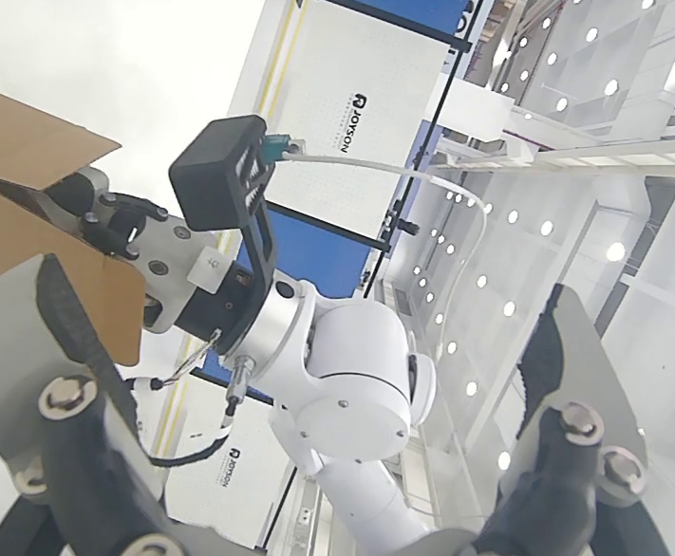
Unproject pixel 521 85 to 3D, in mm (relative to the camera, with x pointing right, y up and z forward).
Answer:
(2661, 2774, 6502)

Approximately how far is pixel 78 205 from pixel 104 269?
2.45 inches

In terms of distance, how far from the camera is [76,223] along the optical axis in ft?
0.831

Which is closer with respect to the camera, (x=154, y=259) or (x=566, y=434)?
(x=566, y=434)

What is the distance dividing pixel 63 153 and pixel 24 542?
21.9 cm

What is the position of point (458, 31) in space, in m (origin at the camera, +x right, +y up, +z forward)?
(0.775, 1.580, 2.869)

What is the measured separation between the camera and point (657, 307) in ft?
16.645

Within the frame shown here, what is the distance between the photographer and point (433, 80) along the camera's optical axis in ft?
9.668

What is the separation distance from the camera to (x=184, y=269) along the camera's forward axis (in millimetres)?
273

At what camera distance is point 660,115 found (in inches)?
184.86

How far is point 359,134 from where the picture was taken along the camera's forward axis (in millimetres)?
3074

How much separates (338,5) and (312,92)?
57.6 cm

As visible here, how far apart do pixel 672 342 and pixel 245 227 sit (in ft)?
19.398

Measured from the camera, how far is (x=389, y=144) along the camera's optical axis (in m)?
3.066

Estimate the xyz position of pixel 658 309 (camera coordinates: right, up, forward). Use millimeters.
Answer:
(3588, -355, 5069)

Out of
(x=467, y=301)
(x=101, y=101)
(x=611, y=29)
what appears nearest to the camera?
(x=101, y=101)

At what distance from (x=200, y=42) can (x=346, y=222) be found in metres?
2.675

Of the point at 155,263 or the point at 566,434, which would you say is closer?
the point at 566,434

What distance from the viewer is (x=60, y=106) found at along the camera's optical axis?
0.359 metres

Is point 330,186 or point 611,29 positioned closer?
point 330,186

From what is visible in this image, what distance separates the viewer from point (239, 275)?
28.9cm

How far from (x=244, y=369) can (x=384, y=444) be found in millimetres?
104

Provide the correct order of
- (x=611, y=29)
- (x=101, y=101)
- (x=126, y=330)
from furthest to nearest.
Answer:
(x=611, y=29) > (x=101, y=101) > (x=126, y=330)
